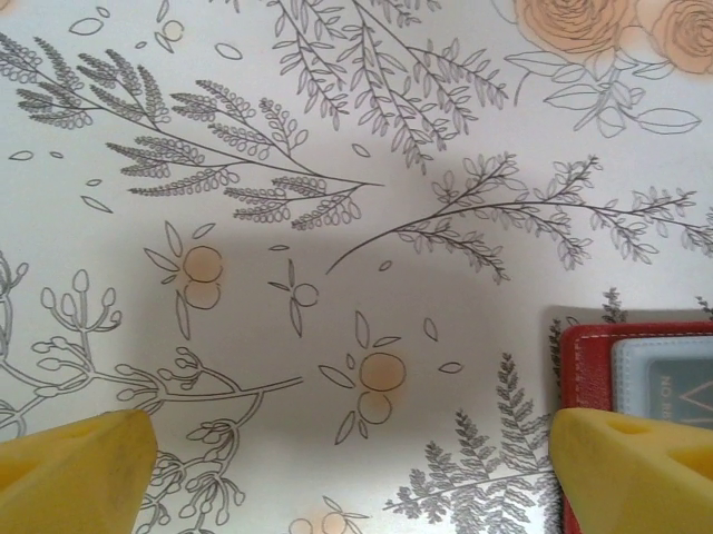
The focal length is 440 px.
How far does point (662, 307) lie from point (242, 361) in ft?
0.408

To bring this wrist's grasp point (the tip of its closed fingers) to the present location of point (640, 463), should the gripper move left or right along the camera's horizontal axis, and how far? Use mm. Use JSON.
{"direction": "right", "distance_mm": 45}

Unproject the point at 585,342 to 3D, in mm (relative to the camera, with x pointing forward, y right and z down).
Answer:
(119, 62, 20)

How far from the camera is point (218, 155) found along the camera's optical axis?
0.122m

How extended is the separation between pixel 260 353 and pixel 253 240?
31 mm

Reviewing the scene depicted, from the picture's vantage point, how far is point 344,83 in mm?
126

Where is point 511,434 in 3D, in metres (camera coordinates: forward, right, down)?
(0.123, 0.043, 0.048)

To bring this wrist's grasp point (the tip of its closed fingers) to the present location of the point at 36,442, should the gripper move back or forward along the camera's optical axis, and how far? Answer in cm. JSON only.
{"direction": "back", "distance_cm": 2.4}

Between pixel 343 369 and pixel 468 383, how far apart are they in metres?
0.036

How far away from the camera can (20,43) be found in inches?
4.69

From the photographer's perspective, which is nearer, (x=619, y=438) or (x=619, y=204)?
(x=619, y=438)

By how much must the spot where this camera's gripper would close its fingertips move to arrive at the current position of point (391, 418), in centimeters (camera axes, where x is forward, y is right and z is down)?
(2.7, 0.7, 0.8)

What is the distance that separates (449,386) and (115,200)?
0.106 meters

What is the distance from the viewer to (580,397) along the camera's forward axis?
0.118 metres

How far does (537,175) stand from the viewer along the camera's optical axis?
0.129m

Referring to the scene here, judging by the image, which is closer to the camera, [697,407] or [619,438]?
[619,438]

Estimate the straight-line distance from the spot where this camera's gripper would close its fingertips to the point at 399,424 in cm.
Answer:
3.0

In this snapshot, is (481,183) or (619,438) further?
(481,183)

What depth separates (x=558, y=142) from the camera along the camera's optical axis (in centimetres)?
13.0

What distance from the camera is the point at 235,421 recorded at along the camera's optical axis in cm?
11.8

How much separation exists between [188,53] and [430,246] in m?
0.088

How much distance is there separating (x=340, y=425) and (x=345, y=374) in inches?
0.56

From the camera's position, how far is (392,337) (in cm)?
12.2

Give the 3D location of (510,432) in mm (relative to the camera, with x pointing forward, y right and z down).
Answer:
(123, 43, 47)

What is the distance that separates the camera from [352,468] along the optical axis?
11.9cm
